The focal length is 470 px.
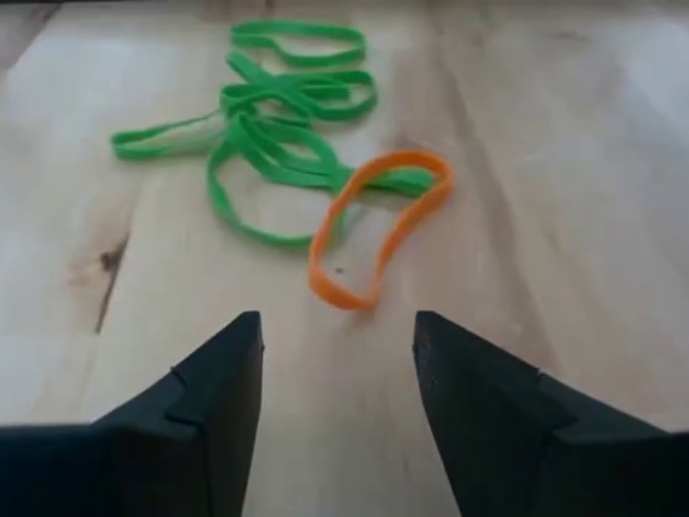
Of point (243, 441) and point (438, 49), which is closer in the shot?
point (243, 441)

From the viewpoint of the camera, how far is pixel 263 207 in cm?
16.2

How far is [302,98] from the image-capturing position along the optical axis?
200 millimetres

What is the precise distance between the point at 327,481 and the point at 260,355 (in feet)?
0.12

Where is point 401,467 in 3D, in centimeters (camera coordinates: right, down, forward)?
(1.3, 4.9, 11.0)

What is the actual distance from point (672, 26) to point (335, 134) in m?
0.21

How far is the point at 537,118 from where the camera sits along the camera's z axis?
8.06 inches

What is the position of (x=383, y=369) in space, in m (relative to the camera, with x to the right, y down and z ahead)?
(0.010, 0.029, 0.125)

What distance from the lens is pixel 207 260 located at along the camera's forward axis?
0.480ft

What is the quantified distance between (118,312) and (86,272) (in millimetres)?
21

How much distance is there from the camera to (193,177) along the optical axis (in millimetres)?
172

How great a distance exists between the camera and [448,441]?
91 mm

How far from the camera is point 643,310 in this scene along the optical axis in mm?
142

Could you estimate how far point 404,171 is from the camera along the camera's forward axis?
6.78 inches

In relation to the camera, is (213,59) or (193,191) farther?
(213,59)

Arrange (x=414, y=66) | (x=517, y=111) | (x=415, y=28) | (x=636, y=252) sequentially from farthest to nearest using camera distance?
1. (x=415, y=28)
2. (x=414, y=66)
3. (x=517, y=111)
4. (x=636, y=252)

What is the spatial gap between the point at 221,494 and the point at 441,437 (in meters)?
0.04
